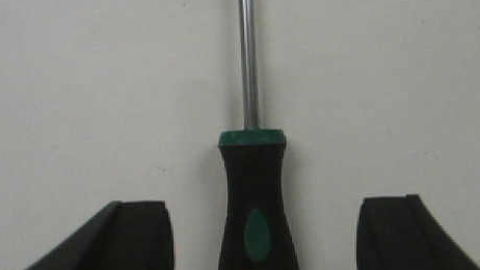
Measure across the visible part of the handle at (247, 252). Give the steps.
Real size ≈ 2.6 cm
Endpoints: (220, 253), (294, 251)
Size in the image = √((294 − 220)² + (253 − 251)²) = 74 px
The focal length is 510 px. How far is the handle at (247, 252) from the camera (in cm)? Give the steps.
Depth = focal length × real size ÷ size in the image = 510 × 2.6 ÷ 74 = 17.9 cm
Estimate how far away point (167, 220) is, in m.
0.106
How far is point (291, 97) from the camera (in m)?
0.209
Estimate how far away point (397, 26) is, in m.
0.212
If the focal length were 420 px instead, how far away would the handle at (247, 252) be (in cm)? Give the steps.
Depth = focal length × real size ÷ size in the image = 420 × 2.6 ÷ 74 = 14.8 cm
